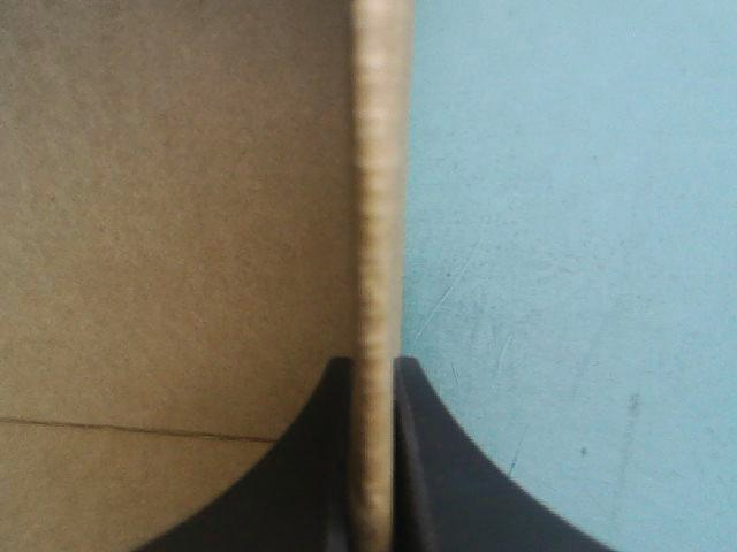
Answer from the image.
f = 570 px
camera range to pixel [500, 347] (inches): 12.7
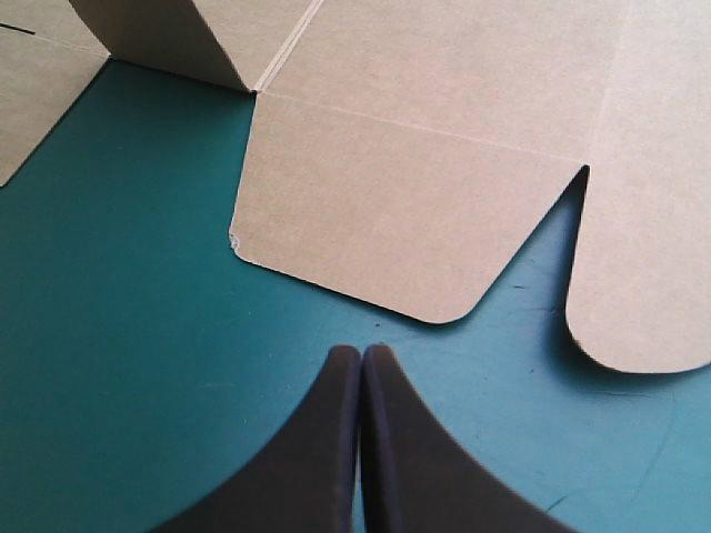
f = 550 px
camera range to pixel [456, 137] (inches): 11.6
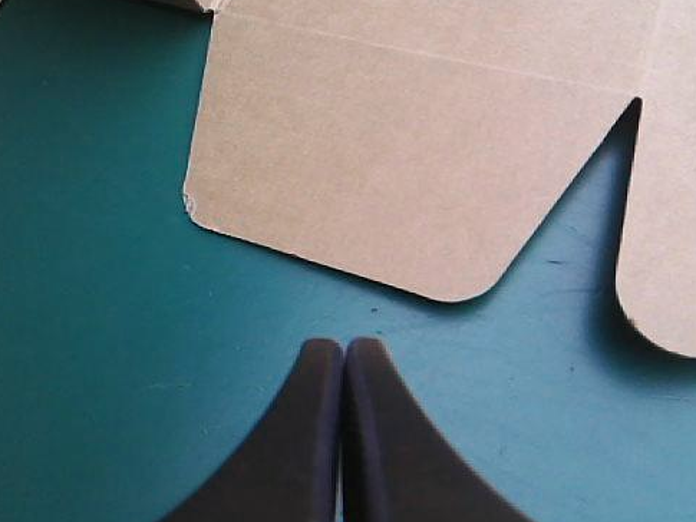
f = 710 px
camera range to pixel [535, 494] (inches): 8.8
